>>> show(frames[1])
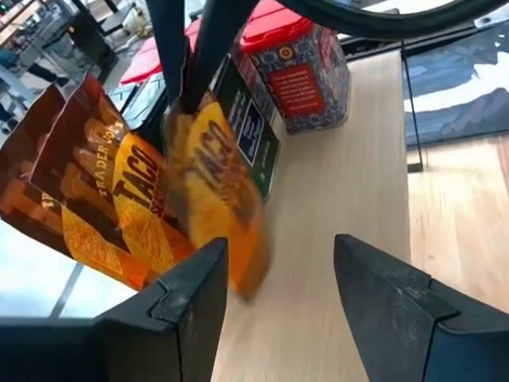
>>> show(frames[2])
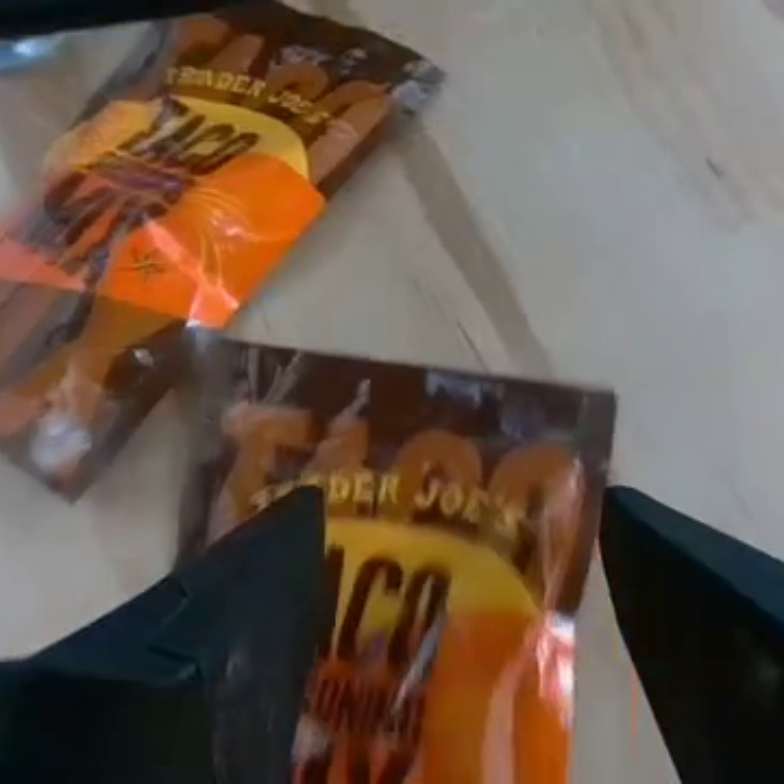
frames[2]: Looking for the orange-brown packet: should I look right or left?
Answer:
Left
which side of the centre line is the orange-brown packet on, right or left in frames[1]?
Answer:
Left
